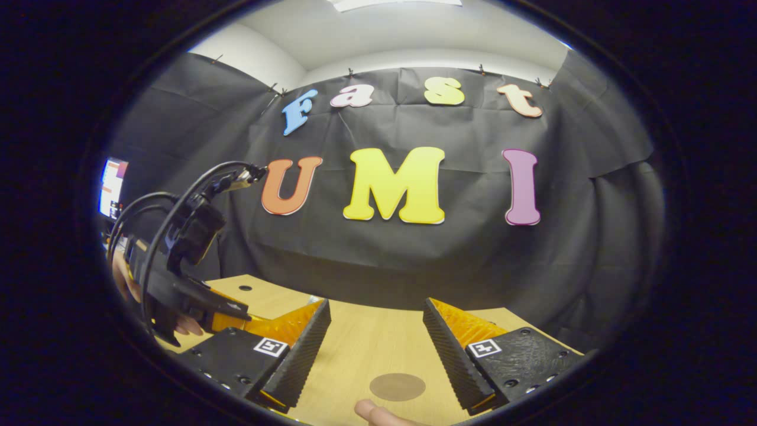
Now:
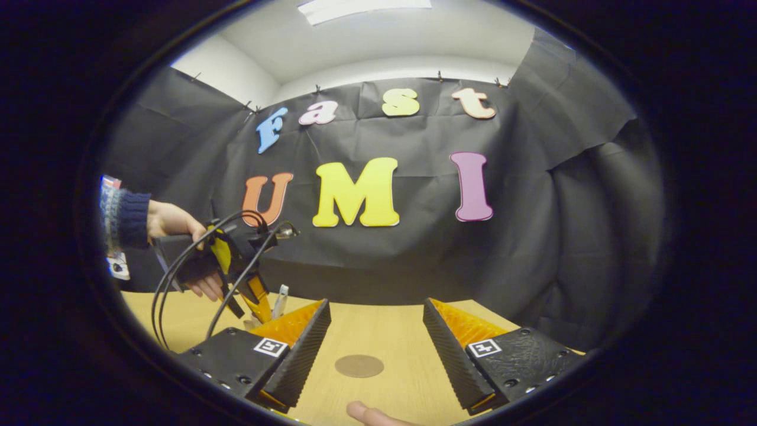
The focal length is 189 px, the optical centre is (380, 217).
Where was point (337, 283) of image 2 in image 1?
[369, 285]
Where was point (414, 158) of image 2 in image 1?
[462, 150]
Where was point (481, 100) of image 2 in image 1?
[527, 98]
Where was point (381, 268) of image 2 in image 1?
[419, 270]
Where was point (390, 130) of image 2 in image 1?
[433, 118]
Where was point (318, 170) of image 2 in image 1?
[352, 156]
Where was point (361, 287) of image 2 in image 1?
[393, 290]
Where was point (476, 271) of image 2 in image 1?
[516, 279]
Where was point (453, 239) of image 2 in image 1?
[498, 244]
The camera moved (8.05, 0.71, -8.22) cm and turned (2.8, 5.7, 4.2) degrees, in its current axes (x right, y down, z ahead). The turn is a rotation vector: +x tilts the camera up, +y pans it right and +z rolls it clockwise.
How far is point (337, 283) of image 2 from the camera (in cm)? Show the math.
Same point in image 1: (369, 285)
Lens distortion: too large to triangulate
Estimated depth ≈ 69.2 cm
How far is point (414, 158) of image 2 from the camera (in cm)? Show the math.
Same point in image 1: (462, 150)
Lens distortion: too large to triangulate
Estimated depth ≈ 74.7 cm
